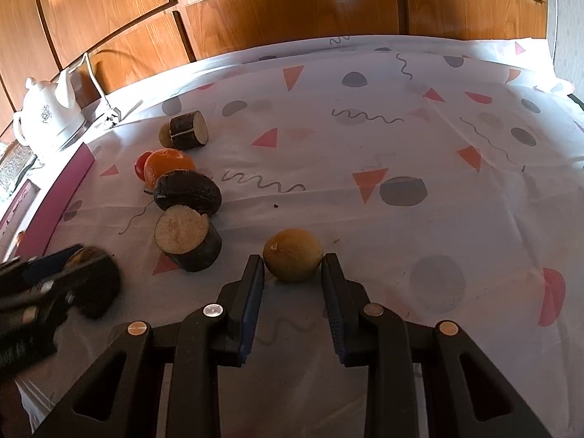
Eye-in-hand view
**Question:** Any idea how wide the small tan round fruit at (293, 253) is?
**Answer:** Looks like 2.6 cm.

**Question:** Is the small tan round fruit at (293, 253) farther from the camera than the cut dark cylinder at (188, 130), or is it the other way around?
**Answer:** The cut dark cylinder is deeper.

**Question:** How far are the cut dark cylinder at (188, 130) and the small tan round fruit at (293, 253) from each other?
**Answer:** I get 16.2 cm.

